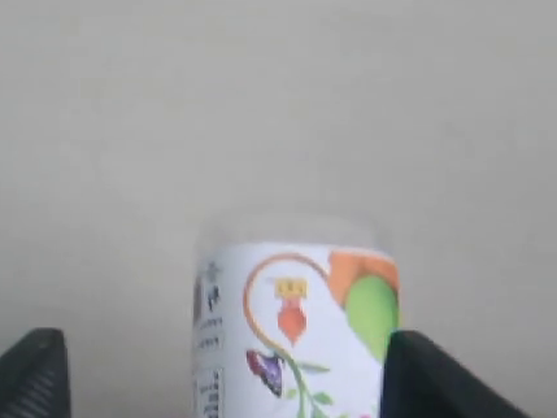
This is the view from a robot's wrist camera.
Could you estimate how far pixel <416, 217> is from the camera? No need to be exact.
Roughly 36cm

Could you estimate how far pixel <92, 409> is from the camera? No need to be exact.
Roughly 31cm

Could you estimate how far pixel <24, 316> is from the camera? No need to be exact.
Roughly 33cm

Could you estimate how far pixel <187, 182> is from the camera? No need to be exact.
Roughly 36cm

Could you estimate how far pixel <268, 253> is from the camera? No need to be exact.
Roughly 16cm

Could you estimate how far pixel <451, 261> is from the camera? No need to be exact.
Roughly 35cm

